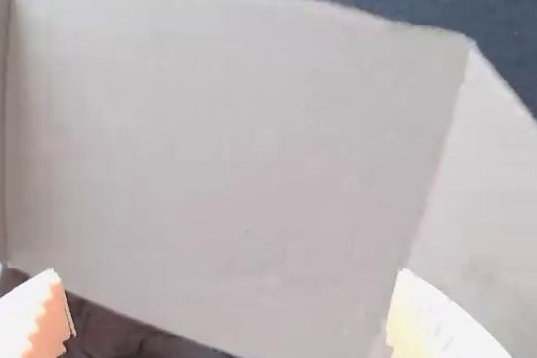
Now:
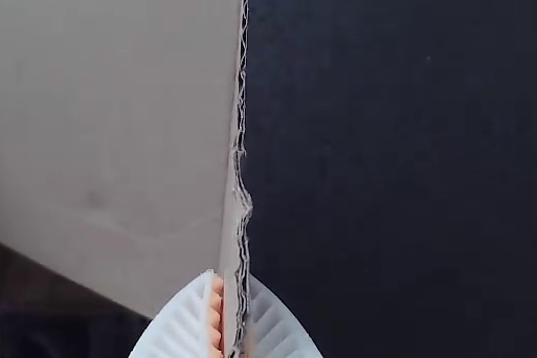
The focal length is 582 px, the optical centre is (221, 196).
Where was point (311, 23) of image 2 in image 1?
hidden
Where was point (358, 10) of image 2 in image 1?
hidden
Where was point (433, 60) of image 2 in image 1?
hidden
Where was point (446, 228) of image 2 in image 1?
hidden
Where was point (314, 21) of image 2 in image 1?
hidden
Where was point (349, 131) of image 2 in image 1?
hidden
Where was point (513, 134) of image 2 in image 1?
out of view
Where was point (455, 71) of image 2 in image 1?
hidden
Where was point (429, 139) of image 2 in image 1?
hidden
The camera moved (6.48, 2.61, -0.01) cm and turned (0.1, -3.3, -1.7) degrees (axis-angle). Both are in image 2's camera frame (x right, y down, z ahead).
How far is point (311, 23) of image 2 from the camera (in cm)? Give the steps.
Match in image 1: hidden, so can't triangulate
Depth by eye ≈ 31.9 cm
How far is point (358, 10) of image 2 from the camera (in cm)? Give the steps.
Match in image 1: hidden, so can't triangulate
Depth by eye ≈ 31.3 cm
